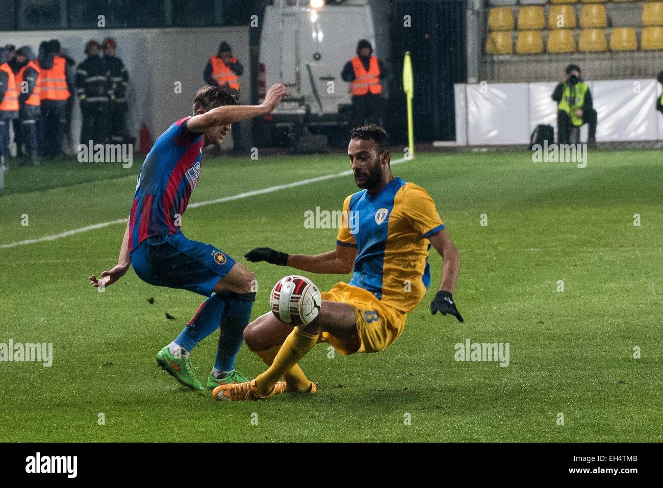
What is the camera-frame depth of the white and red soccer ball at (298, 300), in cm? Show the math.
Edges: (269, 300), (321, 300)
Actual size parallel to the image plane ≈ 23.6 cm
Size in pixels = 321 - 269 = 52 px
Focal length ≈ 1260 px
Depth = focal length * actual size / size in pixels = 1260 * 23.6 / 52 = 571.8 cm
